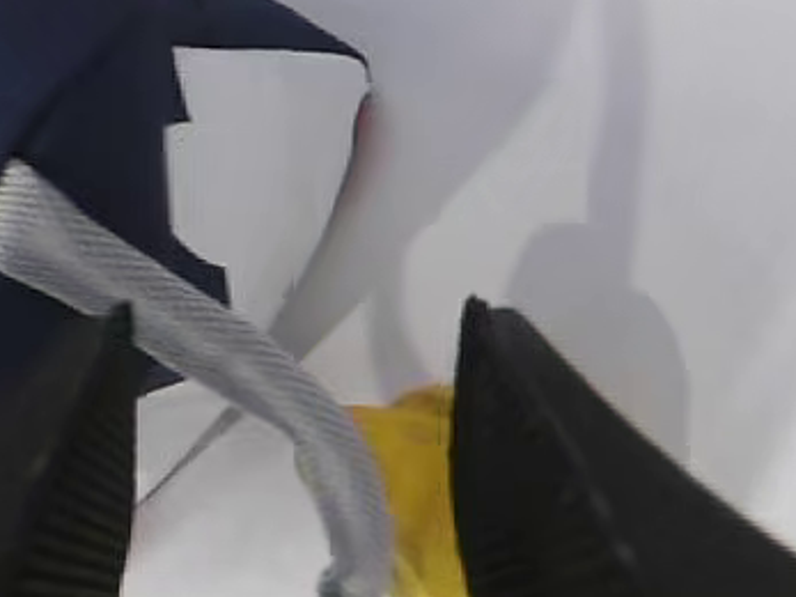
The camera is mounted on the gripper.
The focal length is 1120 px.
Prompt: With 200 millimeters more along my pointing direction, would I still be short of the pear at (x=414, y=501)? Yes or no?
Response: No.

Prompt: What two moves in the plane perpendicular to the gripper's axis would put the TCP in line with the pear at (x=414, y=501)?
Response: 1.3 inches to the right, 4.7 inches down.

